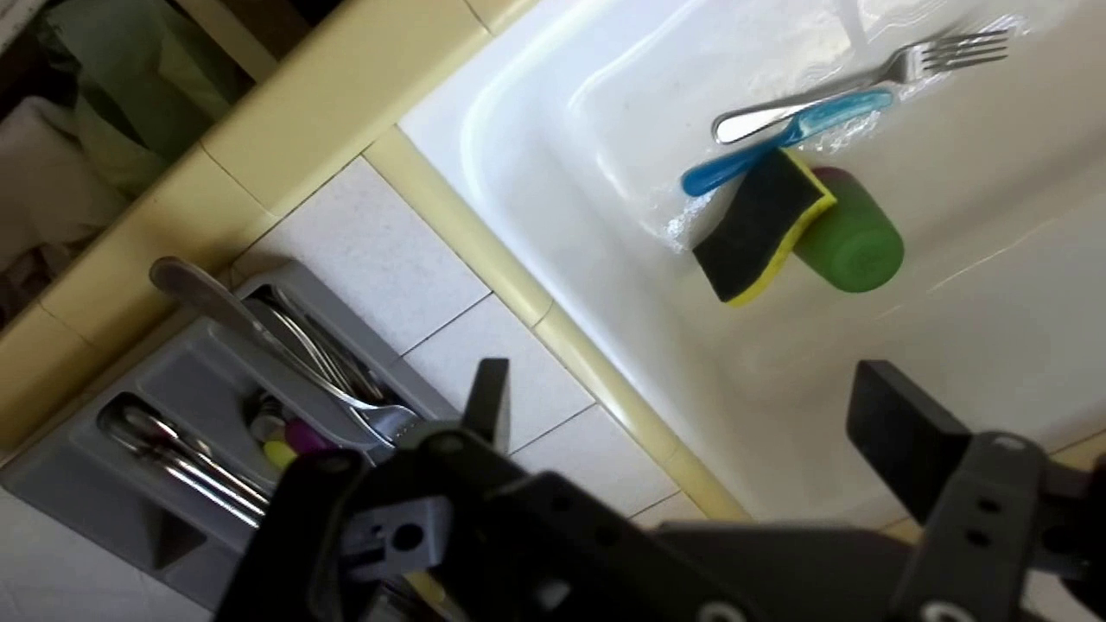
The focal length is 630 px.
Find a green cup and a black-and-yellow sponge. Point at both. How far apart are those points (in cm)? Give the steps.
Green cup: at (855, 238), depth ≈ 45.5 cm
Black-and-yellow sponge: at (765, 225), depth ≈ 49.9 cm
Difference in the image plane ≈ 5.3 cm
Depth difference = 49.9 - 45.5 = 4.4 cm
Distance = sqrt(difference in the image plane^2 + depth difference^2) = sqrt(5.3^2 + 4.4^2) = 6.9 cm
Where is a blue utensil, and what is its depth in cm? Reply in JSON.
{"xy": [732, 168], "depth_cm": 52.0}
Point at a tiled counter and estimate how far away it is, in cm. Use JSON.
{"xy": [380, 232], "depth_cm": 36.2}
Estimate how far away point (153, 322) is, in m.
0.38
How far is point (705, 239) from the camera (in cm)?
55.2
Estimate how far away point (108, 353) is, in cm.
39.3
